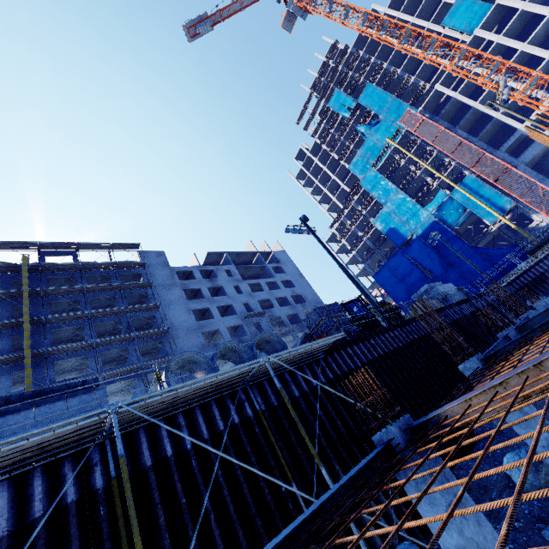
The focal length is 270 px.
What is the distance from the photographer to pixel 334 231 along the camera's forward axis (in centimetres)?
6588

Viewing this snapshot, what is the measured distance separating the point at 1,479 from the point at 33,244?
1565 inches

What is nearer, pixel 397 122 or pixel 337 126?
pixel 397 122

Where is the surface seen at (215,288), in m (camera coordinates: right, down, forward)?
(-10.13, 2.44, 47.31)

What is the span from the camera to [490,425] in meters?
12.8

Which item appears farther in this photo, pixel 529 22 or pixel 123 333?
pixel 529 22

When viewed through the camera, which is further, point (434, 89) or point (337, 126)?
point (337, 126)

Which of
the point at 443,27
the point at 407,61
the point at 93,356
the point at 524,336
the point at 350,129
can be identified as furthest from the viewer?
the point at 350,129

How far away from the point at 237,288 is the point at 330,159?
144 feet

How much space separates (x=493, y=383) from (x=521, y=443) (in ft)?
34.9

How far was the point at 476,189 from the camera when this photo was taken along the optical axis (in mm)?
42875

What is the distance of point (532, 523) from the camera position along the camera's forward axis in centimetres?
691

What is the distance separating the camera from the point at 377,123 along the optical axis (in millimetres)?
58781

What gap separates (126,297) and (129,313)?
5865 mm

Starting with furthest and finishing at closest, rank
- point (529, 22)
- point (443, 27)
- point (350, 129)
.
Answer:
1. point (350, 129)
2. point (443, 27)
3. point (529, 22)

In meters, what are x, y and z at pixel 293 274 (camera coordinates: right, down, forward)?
(4.14, 0.09, 58.94)

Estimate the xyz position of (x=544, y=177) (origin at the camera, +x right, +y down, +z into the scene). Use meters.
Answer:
(37.68, -13.48, 38.34)

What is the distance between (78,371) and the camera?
105 feet

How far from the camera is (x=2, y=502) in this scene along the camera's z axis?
5203mm

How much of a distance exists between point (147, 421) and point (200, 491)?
2107 mm

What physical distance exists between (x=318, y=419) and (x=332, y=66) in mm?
90072

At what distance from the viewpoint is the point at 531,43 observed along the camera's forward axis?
130 feet

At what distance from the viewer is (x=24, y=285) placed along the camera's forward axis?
2970 centimetres
